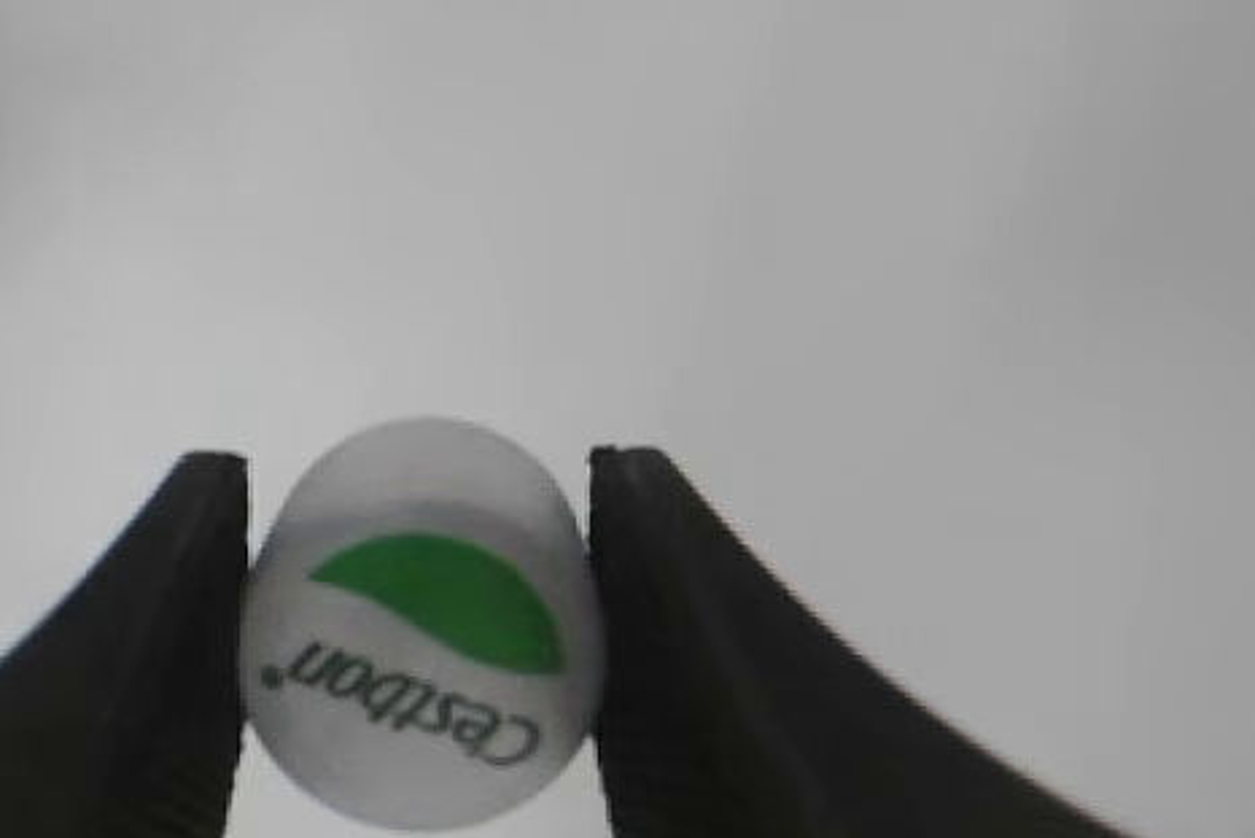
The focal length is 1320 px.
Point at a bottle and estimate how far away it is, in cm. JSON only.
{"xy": [421, 634], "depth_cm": 10.0}
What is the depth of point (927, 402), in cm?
33.3
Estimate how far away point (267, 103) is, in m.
0.317
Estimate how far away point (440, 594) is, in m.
0.099
